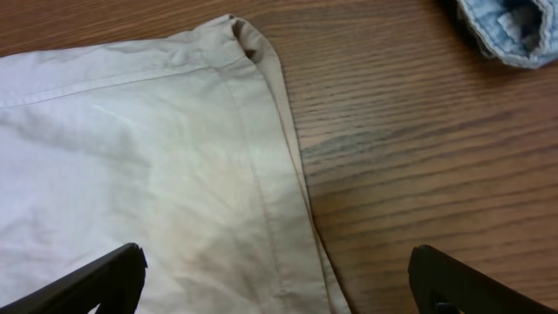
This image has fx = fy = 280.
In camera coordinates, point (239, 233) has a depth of 20 cm.
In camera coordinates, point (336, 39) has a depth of 20 cm.
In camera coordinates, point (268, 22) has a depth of 21 cm.
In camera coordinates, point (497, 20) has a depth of 16 cm.
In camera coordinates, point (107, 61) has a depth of 23 cm.
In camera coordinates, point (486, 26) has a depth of 16 cm.
